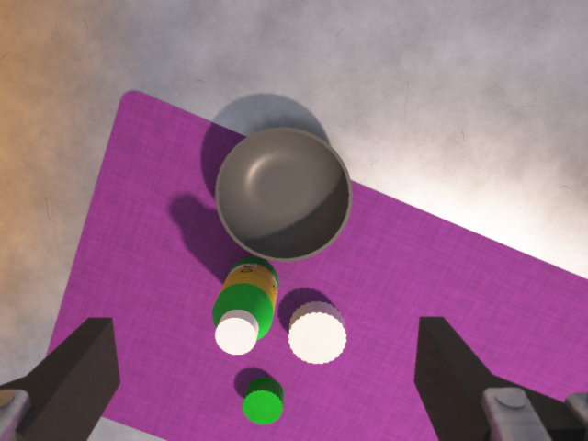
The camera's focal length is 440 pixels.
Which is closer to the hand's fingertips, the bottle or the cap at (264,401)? bottle
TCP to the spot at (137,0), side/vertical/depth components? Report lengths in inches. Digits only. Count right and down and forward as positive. -4.6, -5.1, 11.8
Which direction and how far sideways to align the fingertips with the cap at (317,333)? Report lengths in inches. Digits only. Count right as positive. 1.2
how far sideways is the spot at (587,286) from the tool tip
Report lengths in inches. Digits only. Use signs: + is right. 10.9
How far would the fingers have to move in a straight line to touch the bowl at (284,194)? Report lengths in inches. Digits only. 11.4
